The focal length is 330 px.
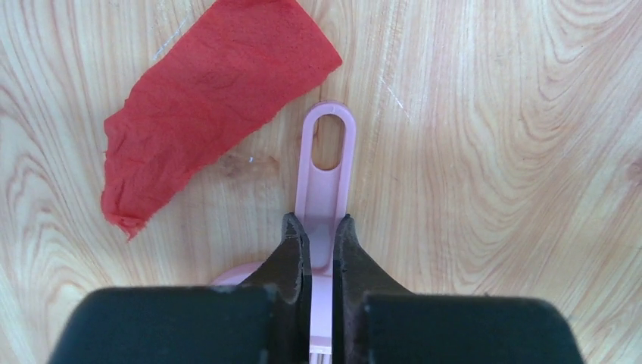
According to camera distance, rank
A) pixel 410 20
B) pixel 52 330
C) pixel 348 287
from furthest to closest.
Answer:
pixel 52 330, pixel 410 20, pixel 348 287

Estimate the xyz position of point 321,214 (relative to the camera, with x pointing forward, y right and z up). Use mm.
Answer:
(146, -2, -13)

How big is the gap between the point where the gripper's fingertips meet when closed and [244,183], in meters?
0.040

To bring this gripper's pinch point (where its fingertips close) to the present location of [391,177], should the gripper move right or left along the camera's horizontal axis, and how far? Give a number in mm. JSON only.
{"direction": "right", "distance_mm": 29}

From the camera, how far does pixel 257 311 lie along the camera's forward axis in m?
0.033

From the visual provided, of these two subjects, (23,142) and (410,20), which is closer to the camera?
(410,20)

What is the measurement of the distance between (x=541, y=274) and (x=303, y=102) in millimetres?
143

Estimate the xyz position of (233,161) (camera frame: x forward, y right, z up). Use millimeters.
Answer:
(140, -40, 10)

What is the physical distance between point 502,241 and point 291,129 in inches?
4.39

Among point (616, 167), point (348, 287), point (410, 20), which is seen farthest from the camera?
point (616, 167)

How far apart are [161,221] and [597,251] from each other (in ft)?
0.685

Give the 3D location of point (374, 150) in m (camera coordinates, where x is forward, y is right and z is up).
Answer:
(0.136, 0.020, 0.014)

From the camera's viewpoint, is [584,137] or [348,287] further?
[584,137]

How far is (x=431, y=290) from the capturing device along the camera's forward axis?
0.168m

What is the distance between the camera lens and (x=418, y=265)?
16.1 centimetres

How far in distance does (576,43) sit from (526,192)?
0.199 feet

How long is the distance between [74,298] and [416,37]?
0.700 feet

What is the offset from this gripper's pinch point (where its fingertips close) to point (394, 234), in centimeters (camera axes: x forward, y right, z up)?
(0.5, 3.3, -0.6)

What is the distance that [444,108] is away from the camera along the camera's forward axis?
0.128m

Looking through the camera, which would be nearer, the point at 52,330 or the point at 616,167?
the point at 616,167

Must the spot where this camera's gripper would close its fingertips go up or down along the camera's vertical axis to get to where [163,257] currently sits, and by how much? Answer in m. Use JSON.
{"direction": "down", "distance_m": 0.019}

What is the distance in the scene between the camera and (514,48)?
11.8 centimetres

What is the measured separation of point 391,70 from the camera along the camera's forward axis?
0.123 metres

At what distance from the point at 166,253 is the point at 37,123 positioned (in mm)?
77

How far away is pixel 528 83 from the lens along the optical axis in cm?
12.3

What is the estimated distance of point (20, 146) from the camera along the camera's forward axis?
139mm

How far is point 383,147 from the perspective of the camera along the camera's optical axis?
13.6cm
